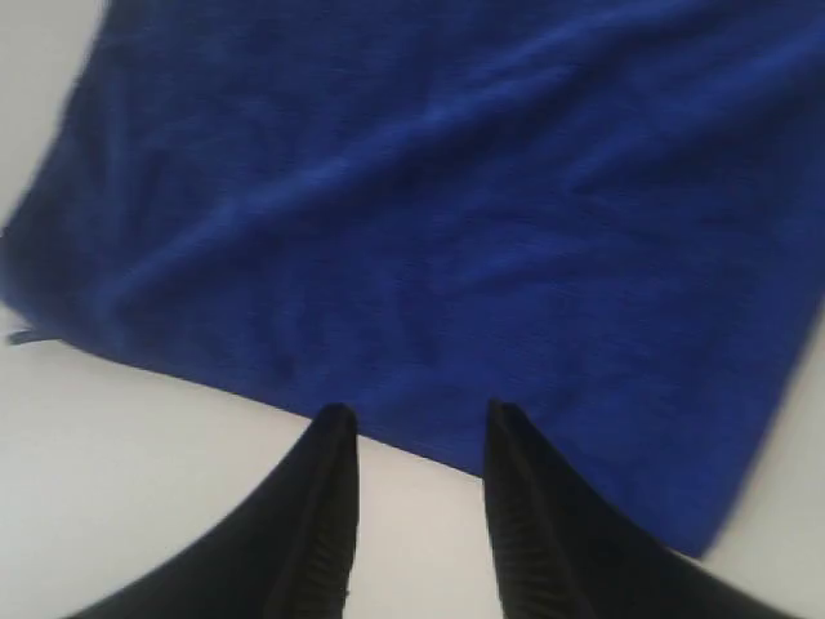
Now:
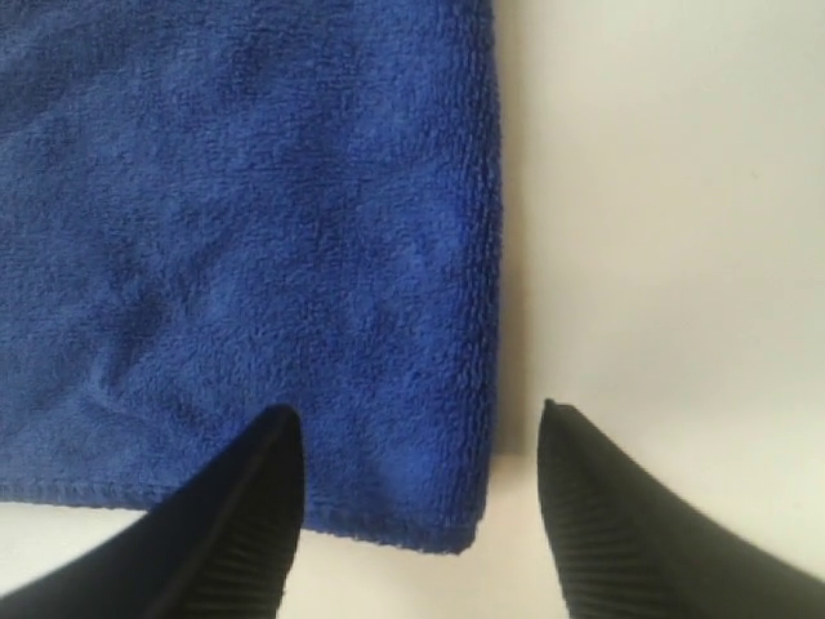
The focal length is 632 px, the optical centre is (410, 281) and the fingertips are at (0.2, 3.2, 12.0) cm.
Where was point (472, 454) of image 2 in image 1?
[717, 518]
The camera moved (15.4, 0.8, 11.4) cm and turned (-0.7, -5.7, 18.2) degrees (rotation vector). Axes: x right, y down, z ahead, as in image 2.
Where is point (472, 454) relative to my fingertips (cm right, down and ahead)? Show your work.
In image 1: (717, 518)
Lens distortion: small
Corrected for the turn = (717, 518) rotated by (0.7, 5.7, -18.2) degrees = (859, 400)
Disparity in x = 859 − 472 = 387 px
Pixels from centre = 859 − 410 = 449 px
Depth = (focal length × move right − pixels from centre × move ahead) ÷ disparity = (632 × 15.4 − 449 × 11.4) ÷ 387 = (9732.8 − 5118.6) ÷ 387 = 4614.2 ÷ 387 = 11.9 cm
Right of the camera = (x − centre x) × depth ÷ focal length = (472 − 410) × 11.9 ÷ 632 = 1.2 cm
Down from the camera = (y − centre y) × depth ÷ focal length = (454 − 281) × 11.9 ÷ 632 = 3.3 cm
Offset = (right, down, depth) − fingertips = (1.2, 3.3, 11.9) − (0.2, 3.2, 12.0) = (1.0, 0.1, -0.1) cm
Between the fingers? yes
